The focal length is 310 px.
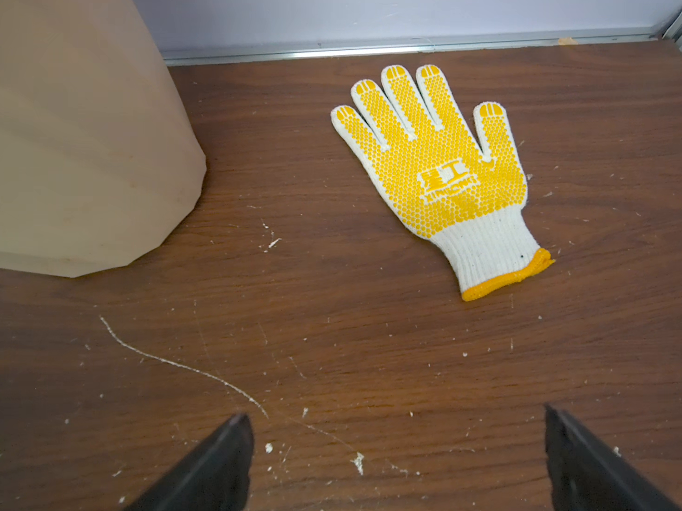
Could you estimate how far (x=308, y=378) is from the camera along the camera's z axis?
215 mm

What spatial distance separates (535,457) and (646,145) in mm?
282

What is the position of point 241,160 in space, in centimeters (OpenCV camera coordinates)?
(-8.3, -7.7, 28.7)

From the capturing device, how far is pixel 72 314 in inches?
9.83

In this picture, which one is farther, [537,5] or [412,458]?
[537,5]

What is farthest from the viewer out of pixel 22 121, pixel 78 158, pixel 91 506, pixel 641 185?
pixel 641 185

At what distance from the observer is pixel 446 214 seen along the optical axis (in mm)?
240

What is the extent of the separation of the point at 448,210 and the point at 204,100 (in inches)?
9.75

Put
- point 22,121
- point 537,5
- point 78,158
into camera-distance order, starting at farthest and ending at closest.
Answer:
1. point 537,5
2. point 78,158
3. point 22,121

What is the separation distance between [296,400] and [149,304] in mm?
125

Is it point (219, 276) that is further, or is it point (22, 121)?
point (219, 276)

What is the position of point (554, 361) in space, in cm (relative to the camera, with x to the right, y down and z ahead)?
(15.0, 7.0, 19.9)

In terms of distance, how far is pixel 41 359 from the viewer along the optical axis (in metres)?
0.241

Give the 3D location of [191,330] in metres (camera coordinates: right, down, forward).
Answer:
(-0.101, 0.049, 0.236)

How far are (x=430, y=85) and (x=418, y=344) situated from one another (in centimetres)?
22.8

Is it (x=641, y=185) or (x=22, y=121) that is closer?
(x=22, y=121)

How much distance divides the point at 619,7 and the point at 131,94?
475 mm

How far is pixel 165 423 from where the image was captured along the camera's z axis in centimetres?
21.6

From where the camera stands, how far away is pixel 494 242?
22.3cm

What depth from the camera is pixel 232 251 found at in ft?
0.837

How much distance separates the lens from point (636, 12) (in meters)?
0.308

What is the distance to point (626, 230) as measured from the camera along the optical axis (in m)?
0.226

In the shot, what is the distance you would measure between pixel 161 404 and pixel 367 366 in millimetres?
134
